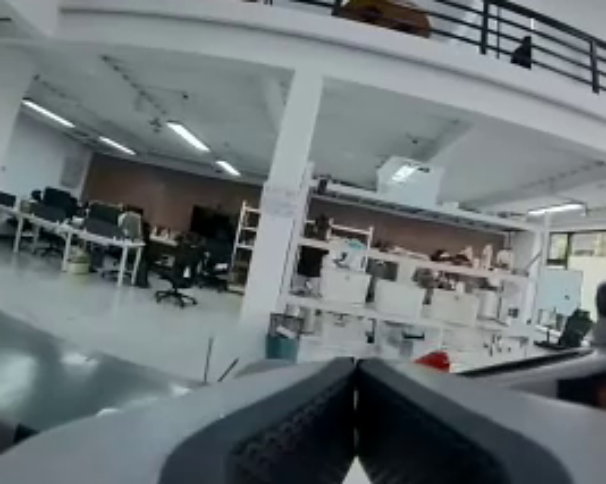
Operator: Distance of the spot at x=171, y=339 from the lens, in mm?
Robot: 3510
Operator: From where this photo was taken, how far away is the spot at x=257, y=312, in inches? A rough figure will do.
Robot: 90
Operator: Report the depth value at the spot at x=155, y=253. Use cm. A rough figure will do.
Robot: 615
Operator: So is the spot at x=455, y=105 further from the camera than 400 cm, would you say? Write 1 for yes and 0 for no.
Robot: 0
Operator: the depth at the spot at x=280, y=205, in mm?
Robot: 2300
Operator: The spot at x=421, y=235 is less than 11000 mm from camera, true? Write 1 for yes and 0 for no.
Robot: 1
